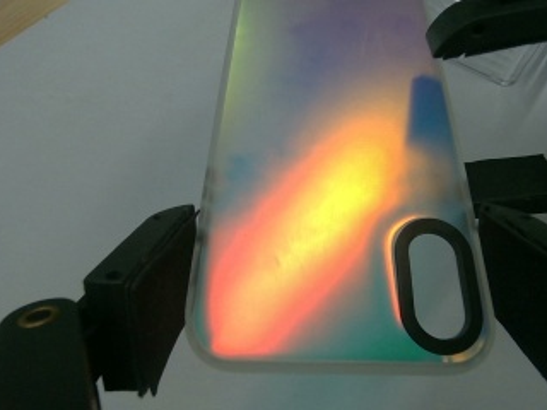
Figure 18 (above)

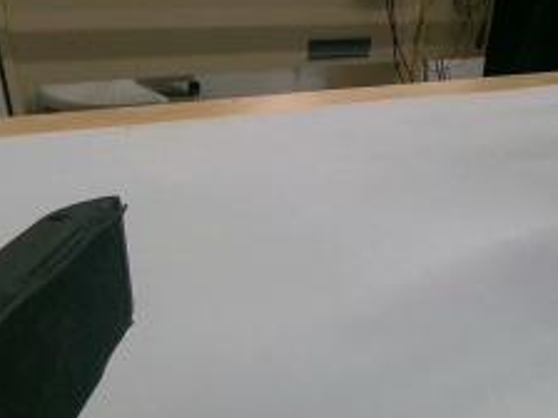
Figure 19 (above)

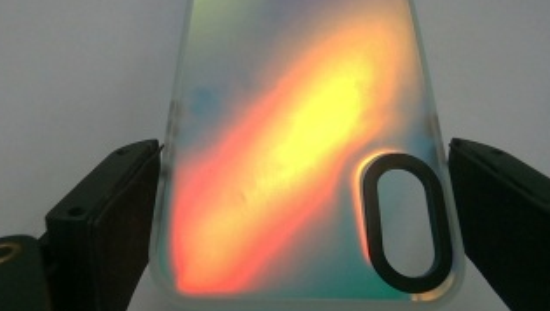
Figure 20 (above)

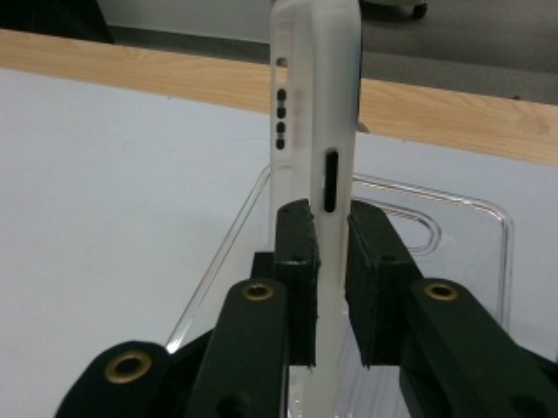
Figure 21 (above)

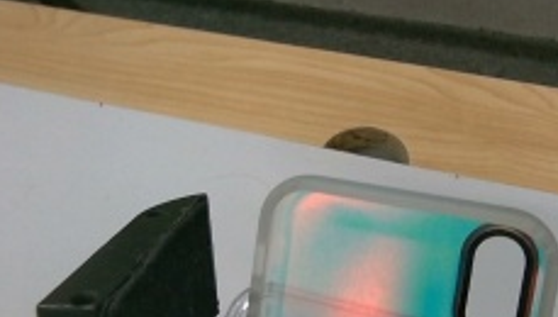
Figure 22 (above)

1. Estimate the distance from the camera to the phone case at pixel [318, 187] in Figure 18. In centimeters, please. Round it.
9 cm from the camera.
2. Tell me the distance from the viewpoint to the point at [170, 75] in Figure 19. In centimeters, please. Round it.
Looks like 148 cm.
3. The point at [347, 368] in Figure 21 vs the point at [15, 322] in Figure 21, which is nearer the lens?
The point at [347, 368] in Figure 21.
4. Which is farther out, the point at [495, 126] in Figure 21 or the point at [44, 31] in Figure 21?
The point at [44, 31] in Figure 21 lies farther out.
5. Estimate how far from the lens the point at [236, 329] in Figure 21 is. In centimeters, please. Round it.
That's 6 cm.
